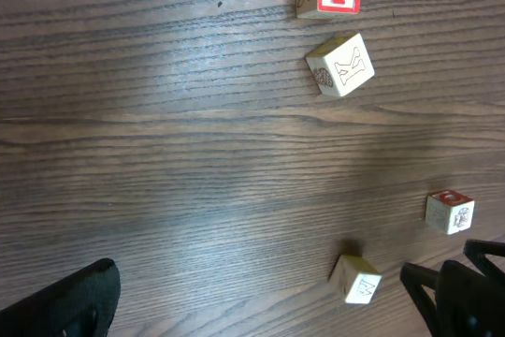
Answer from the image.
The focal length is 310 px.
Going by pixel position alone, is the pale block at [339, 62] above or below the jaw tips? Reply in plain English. In the image, the pale block at [339, 62] is above the jaw tips.
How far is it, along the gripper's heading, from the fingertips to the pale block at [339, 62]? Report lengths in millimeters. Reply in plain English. In the gripper's forward direction, the gap from the tips to the pale block at [339, 62] measures 134 millimeters.
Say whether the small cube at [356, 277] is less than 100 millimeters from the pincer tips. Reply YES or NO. NO
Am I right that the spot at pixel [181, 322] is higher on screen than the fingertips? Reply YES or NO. NO.
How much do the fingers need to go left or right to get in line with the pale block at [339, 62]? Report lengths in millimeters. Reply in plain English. The TCP must translate sideways to align with the pale block at [339, 62], by 43 millimeters to the right.
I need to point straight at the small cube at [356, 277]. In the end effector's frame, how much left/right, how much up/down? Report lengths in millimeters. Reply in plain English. In the gripper's own frame, pointing the fingers straight at the small cube at [356, 277] calls for a shift of 73 millimeters to the right and 127 millimeters down.
